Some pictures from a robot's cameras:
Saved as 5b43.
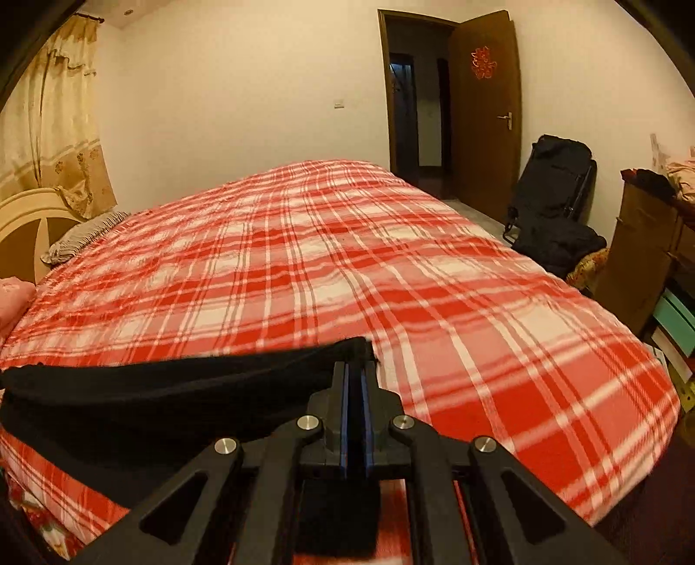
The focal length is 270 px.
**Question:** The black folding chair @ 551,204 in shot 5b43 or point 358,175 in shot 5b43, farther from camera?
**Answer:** the black folding chair @ 551,204 in shot 5b43

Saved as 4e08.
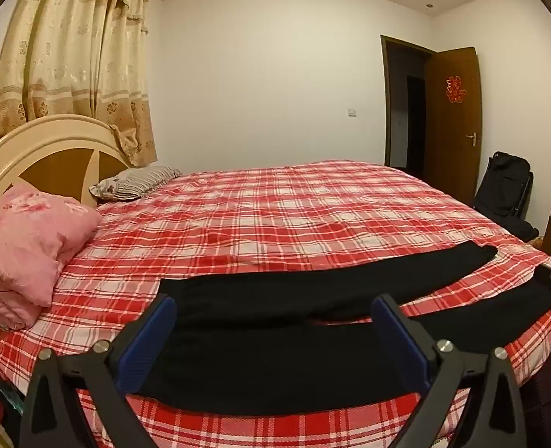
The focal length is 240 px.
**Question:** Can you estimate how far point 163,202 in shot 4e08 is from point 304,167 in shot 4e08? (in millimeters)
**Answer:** 986 mm

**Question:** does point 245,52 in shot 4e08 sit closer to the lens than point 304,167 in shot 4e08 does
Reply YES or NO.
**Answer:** NO

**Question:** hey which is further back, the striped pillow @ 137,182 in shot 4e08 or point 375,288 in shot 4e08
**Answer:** the striped pillow @ 137,182 in shot 4e08

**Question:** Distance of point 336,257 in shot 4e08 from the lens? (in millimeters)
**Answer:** 553 mm

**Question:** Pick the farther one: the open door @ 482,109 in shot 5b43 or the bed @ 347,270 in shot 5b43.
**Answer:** the open door

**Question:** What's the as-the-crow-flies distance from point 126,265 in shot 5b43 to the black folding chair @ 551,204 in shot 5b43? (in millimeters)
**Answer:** 2118 mm

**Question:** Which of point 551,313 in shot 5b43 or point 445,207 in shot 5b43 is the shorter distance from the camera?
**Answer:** point 551,313 in shot 5b43

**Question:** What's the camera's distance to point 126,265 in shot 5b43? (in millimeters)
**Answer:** 552 mm

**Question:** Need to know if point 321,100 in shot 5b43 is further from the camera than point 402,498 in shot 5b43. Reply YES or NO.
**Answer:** YES

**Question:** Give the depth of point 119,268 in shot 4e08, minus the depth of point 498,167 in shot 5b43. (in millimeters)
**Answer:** -1377 mm

